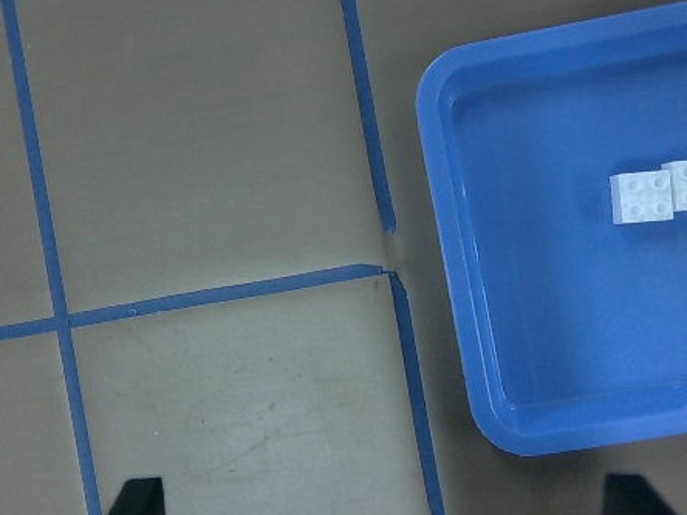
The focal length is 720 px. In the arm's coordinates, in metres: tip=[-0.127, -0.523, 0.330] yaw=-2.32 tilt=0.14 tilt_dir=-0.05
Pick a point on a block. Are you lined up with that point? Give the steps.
Block: at (639, 194)
Going straight down, the gripper lands at: (393, 308)
Offset right in the image ≈ 0.160 m
Offset up in the image ≈ 0.076 m
Image right, in the arm's axes = (cos(yaw), sin(yaw)) = (cos(-2.32), sin(-2.32)) = (-0.681, -0.732)
Image up, in the arm's axes = (-sin(yaw), cos(yaw)) = (0.732, -0.681)
Move = offset right × image right + offset up × image up = 0.160 × (-0.681, -0.732) + 0.076 × (0.732, -0.681) = (-0.053, -0.169) m
New position = tip + move = (-0.127, -0.523) + (-0.053, -0.169) = (-0.180, -0.692) m
Distance to move = √((-0.053)² + (-0.169)²) = 0.177 m
Lined up (within 0.02 m)? 0.177 ≥ 0.02, so no
